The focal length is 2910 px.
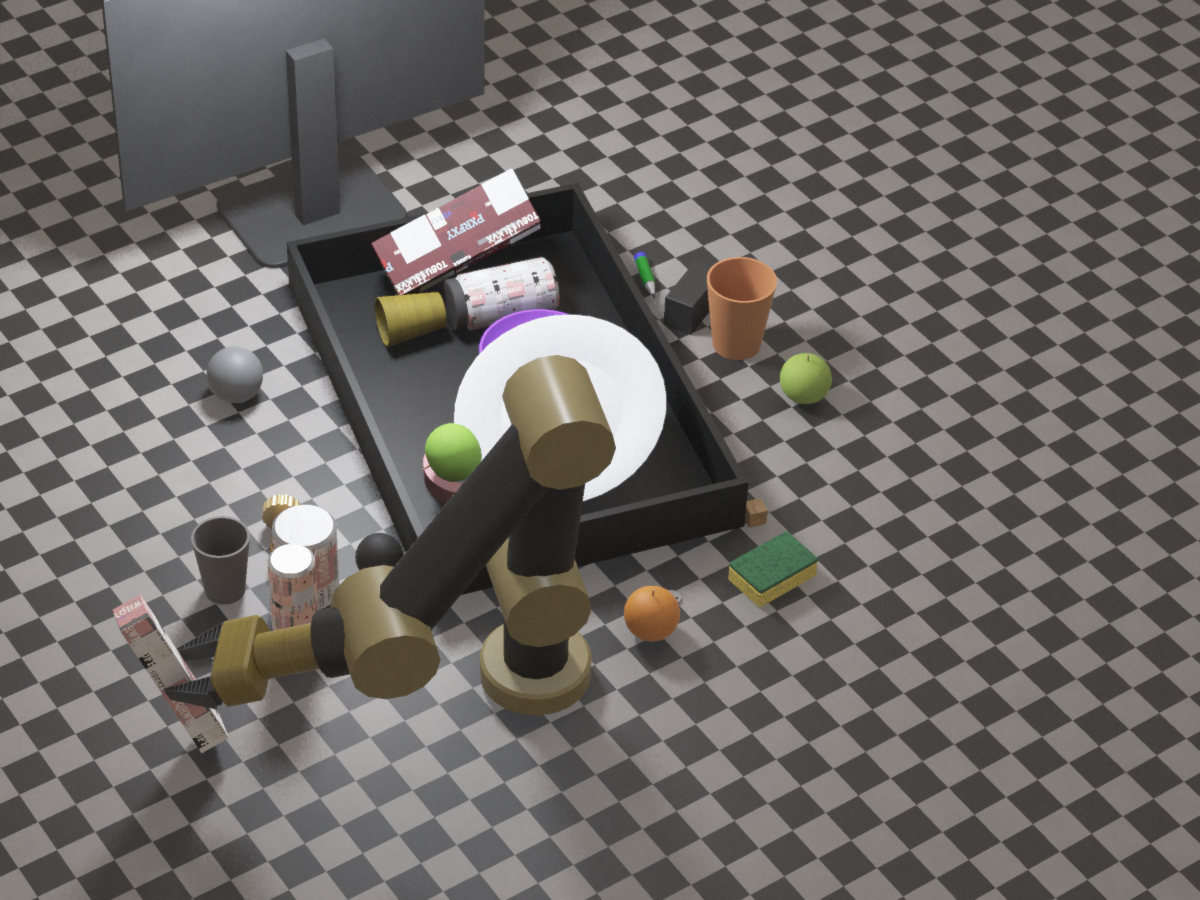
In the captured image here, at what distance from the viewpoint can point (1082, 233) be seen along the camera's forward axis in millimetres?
3932

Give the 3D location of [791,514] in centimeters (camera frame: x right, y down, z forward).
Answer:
(23.2, 7.8, 352.5)

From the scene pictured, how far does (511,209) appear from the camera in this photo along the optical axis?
372.2cm

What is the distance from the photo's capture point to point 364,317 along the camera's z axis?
148.02 inches

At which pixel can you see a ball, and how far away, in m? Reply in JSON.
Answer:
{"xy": [234, 374], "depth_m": 3.590}

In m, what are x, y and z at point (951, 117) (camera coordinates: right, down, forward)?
(0.497, -0.470, 4.111)

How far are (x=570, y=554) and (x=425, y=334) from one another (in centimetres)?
66.6

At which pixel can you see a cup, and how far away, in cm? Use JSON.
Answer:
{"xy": [408, 316], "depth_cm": 368.4}

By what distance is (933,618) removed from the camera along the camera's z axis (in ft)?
11.176

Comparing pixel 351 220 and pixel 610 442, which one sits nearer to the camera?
pixel 610 442

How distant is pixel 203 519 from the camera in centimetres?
349.0

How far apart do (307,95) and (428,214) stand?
222 mm

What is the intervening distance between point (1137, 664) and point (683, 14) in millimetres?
1367

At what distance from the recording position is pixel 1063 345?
3764 mm

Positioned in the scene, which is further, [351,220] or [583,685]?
[351,220]

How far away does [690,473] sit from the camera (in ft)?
11.703

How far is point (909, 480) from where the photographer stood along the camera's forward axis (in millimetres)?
3574

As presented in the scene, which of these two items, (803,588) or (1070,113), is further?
(1070,113)

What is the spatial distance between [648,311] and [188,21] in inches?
26.64
